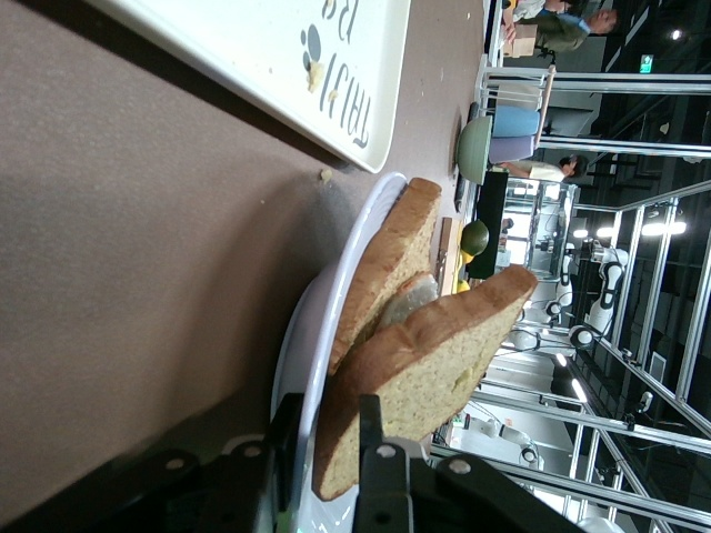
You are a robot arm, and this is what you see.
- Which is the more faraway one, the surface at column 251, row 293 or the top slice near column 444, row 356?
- the top slice near column 444, row 356
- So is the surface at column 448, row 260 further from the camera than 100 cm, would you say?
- no
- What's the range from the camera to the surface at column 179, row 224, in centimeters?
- approx. 11.9 cm
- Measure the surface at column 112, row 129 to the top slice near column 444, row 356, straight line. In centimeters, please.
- approx. 15.6 cm
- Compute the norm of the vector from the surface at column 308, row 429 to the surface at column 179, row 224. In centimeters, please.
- approx. 7.1 cm
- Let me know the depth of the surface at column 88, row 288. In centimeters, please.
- approx. 9.4 cm
